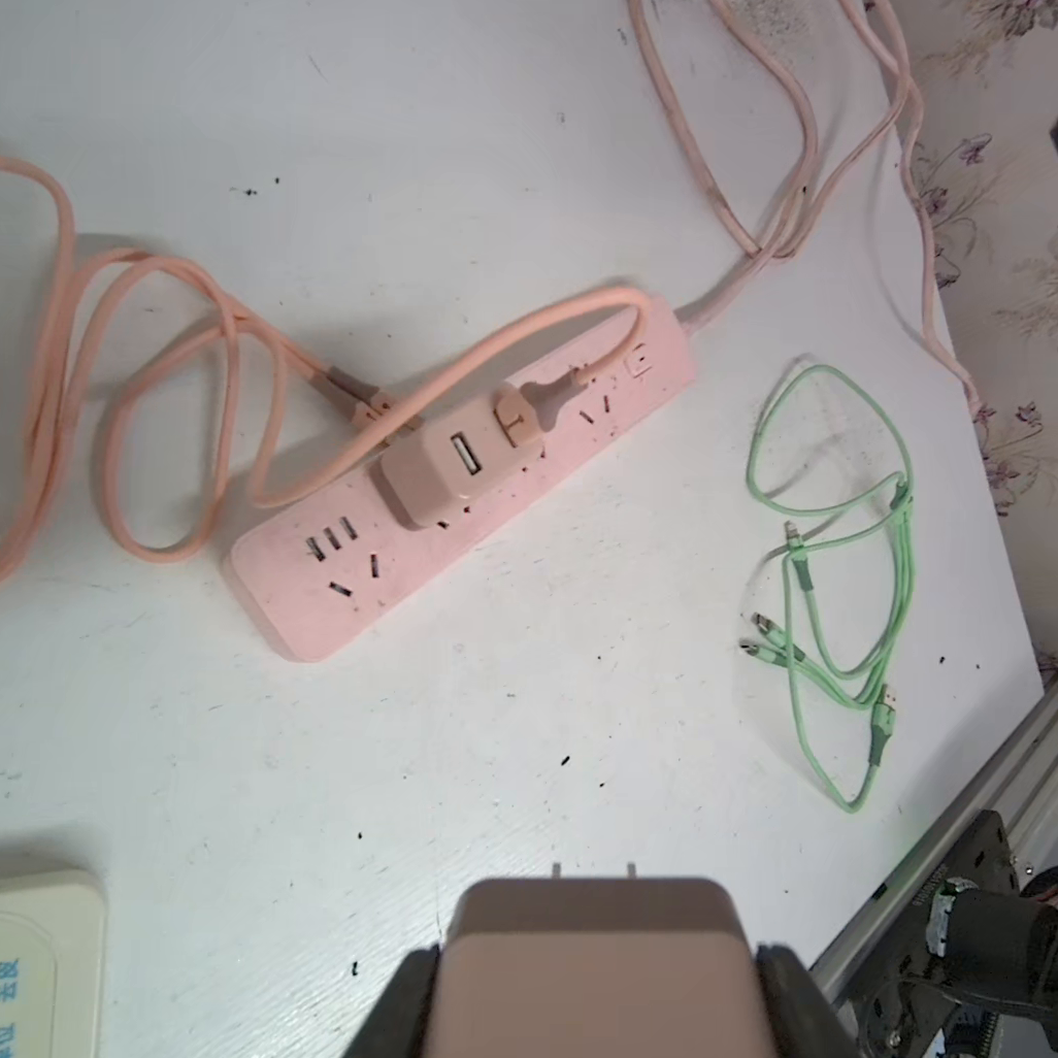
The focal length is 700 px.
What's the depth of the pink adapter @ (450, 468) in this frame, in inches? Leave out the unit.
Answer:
8.2
